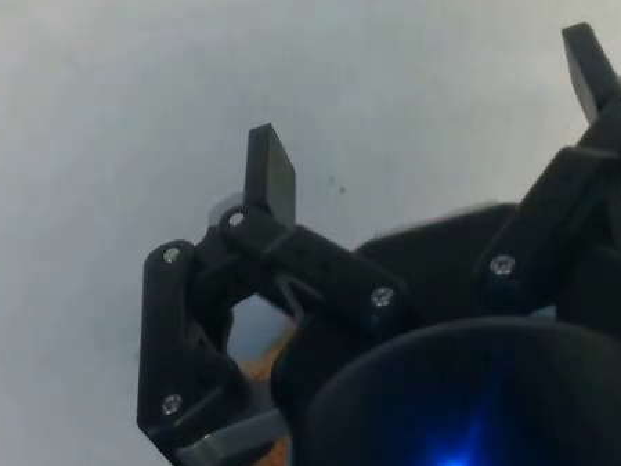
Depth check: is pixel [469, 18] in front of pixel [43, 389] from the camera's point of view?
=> yep
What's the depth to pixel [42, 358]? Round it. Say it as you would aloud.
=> fifty centimetres
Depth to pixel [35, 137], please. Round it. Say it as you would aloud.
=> forty-one centimetres
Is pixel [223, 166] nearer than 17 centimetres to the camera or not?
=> nope
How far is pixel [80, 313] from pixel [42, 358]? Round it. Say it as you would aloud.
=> five centimetres
